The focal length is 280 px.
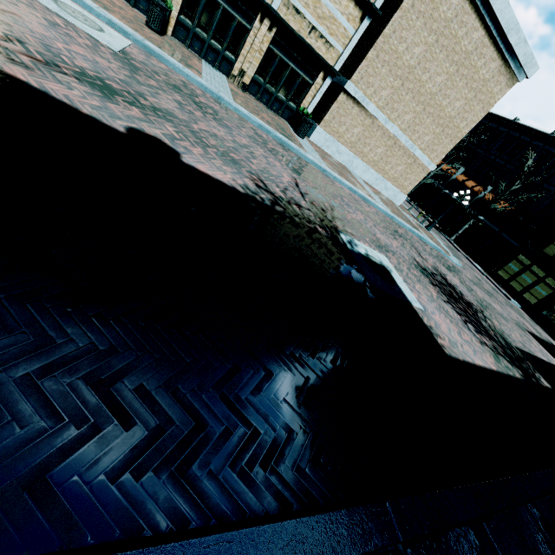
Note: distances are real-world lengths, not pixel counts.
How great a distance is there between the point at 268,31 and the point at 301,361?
634 inches

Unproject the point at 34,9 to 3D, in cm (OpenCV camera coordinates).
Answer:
(-468, -516, 534)

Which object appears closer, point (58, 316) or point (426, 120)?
point (58, 316)

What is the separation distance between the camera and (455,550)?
2211 mm

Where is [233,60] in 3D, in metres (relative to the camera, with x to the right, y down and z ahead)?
(-2.16, -10.70, 13.67)

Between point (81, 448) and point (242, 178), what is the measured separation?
5.12 metres

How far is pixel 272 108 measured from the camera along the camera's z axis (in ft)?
50.9

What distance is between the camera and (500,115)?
34.1m

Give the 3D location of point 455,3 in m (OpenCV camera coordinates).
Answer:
(8.81, -13.57, 13.72)

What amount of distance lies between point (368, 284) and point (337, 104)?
47.3 ft

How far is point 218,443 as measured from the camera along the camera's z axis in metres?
1.86

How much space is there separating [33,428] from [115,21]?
11.1m

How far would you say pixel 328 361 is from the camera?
3.17m

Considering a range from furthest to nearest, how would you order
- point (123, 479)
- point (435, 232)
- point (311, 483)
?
point (435, 232)
point (311, 483)
point (123, 479)

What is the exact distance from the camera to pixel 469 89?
16.7m

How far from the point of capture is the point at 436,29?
14305mm

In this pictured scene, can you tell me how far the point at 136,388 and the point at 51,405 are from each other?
1.41 ft

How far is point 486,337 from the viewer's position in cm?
860

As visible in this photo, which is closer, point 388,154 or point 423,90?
point 423,90

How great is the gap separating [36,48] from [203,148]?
271 cm

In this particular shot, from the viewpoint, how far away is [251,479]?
1.82 metres

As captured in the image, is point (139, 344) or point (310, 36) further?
point (310, 36)

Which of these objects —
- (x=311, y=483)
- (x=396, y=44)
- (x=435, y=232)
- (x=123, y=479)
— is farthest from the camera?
(x=435, y=232)
